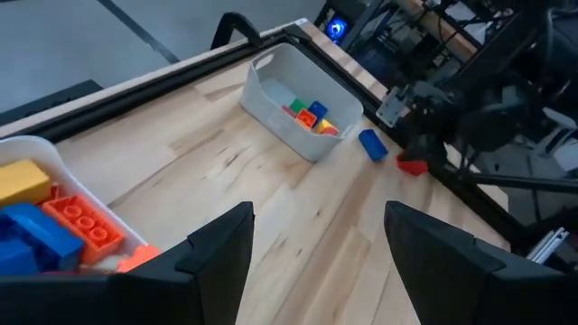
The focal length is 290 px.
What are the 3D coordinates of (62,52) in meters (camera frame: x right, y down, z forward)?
(-1.126, -0.554, 1.421)

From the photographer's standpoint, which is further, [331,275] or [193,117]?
[193,117]

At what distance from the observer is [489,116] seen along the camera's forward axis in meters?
0.367

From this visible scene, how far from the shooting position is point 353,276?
1.407ft

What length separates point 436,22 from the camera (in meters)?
1.671

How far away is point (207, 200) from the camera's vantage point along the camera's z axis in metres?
0.388

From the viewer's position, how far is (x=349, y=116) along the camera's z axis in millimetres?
567

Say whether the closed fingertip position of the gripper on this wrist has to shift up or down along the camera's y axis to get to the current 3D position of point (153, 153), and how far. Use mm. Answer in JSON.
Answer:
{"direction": "up", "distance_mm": 34}

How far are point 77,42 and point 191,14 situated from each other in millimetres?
813

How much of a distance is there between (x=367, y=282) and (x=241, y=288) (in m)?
0.392

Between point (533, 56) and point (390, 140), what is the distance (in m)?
0.331

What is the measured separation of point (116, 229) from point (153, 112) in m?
0.207

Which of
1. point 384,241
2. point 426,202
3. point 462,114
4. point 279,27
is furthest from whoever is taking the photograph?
point 279,27

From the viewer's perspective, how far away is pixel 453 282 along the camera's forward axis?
0.068 meters

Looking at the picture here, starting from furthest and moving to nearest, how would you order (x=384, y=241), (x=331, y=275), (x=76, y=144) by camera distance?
(x=384, y=241) > (x=331, y=275) > (x=76, y=144)

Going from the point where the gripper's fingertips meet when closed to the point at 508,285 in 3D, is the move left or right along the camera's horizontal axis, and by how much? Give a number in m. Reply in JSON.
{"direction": "right", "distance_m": 0.030}

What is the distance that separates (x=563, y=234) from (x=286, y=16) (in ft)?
8.128

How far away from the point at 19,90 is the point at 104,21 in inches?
26.77

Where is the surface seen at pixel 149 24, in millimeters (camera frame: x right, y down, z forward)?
(-889, -878, 1809)

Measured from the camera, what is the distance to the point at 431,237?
77mm

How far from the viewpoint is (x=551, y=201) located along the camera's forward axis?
25.26 inches

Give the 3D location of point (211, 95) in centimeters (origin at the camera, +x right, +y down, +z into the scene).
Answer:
(-13.6, -11.9, 49.7)

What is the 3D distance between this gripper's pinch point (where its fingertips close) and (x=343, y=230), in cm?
37.6

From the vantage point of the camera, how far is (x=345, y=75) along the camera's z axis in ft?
2.375

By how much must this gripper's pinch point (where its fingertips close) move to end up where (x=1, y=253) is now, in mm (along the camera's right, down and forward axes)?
(-220, 44, 100)

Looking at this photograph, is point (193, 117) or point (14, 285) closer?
point (14, 285)

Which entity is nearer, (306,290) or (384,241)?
(306,290)
